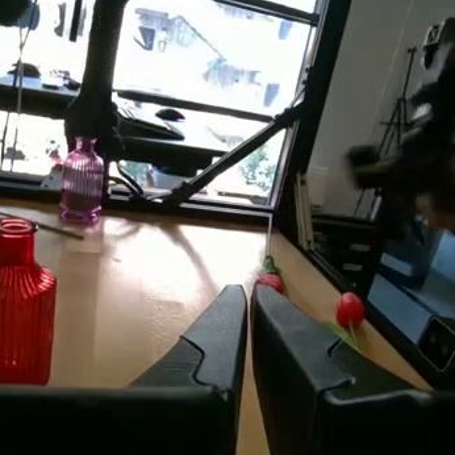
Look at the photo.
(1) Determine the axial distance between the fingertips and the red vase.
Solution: 0.152 metres more.
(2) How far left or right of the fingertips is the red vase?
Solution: From here, 0.144 metres to the left.
